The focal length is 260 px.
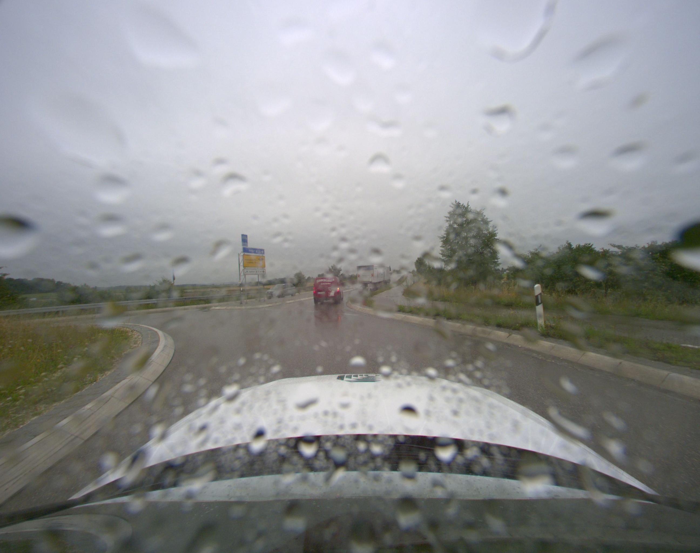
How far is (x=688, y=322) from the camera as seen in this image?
237 inches

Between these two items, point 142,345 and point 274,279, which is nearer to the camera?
point 142,345

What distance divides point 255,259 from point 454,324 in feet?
56.8

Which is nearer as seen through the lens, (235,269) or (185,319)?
(185,319)

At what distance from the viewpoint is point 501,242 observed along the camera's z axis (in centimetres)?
1684

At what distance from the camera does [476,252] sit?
17464 mm

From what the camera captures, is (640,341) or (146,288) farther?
(146,288)

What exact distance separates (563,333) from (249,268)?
19.4m

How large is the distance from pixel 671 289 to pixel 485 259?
24.5 ft

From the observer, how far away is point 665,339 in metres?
4.38

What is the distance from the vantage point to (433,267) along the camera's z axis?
33.4 metres

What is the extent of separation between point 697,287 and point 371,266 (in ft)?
99.2

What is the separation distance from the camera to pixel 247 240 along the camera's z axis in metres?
20.2

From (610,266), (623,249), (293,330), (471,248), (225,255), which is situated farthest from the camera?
(225,255)

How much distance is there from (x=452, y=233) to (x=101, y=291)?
109 ft

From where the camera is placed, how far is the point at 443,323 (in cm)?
785

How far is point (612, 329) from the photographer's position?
4.63 metres

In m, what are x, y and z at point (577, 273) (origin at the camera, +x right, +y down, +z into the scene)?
(10.87, -0.08, 12.81)

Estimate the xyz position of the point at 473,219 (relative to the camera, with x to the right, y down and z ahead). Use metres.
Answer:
(8.03, -3.70, 17.78)

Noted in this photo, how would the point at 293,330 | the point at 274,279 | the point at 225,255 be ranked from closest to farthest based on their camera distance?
the point at 293,330 < the point at 225,255 < the point at 274,279

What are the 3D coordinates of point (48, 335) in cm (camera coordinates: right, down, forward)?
(-879, 172, 751)

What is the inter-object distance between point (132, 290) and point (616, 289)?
116 ft

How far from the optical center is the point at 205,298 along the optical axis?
2521cm
